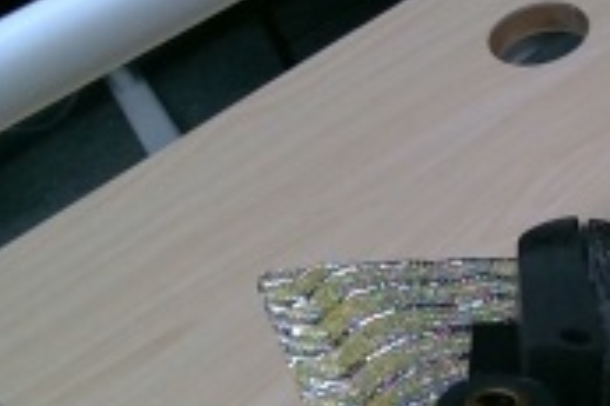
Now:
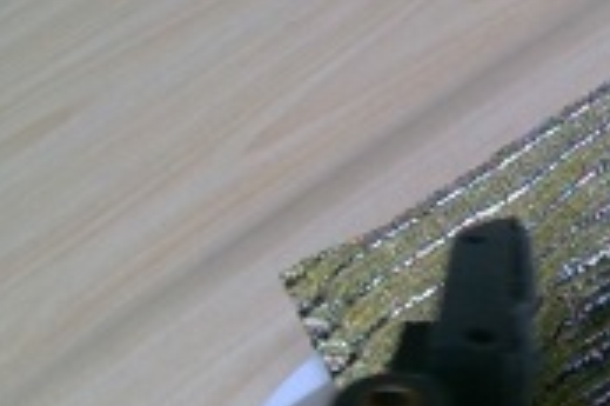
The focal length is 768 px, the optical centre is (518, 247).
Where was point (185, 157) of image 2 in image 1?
[276, 366]
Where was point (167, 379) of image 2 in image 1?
out of view
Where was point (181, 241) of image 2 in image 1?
out of view
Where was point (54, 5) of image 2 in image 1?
[158, 242]
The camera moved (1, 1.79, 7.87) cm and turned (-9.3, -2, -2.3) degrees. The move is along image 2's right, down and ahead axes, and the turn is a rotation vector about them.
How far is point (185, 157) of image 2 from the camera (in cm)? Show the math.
Same point in image 1: (276, 366)
Lens distortion: small
Corrected for the turn = (276, 366) rotated by (9.3, 2, 2.3) degrees = (306, 231)
Disparity in x = 306 - 185 = 121 px
Pixels from centre = 306 - 518 = -212 px
Depth = (focal length × move right - pixels from centre × move ahead) / disparity = (768 × 1 - (-212) × 7.87) / 121 = (768 - (-1668.44)) / 121 = 2436.44 / 121 = 20.1 cm
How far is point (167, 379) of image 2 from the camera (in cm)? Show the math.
Same point in image 1: out of view, so can't triangulate
Estimated depth ≈ 16.9 cm
